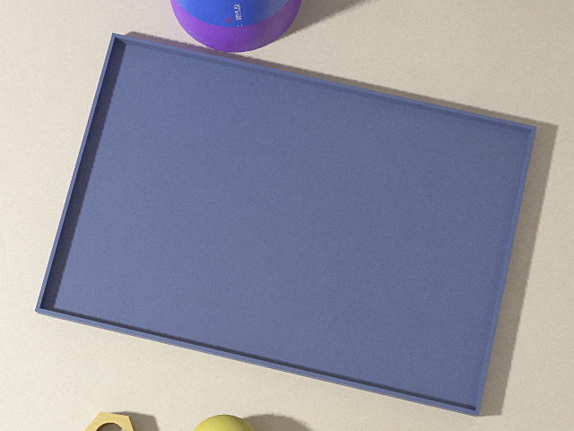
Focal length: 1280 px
> does the tray @ (291, 224) sit further than 100 cm away from the lens
1) No
2) Yes
1)
> i need the depth for point (496, 74)
1) 71.6 cm
2) 49.6 cm
1)
> Please estimate how far point (526, 410) lies from point (389, 168).
1) 14.9 cm
2) 7.5 cm
3) 3.8 cm
1)
> Point (533, 143) from the tray @ (291, 224), distance?
1) 13.9 cm
2) 27.8 cm
1)
> is point (427, 196) further away than 54 cm from cam
1) No
2) Yes
2)
> Depth to point (138, 108), please.
1) 292.0 cm
2) 144.0 cm
3) 71.0 cm
4) 591.9 cm
3)
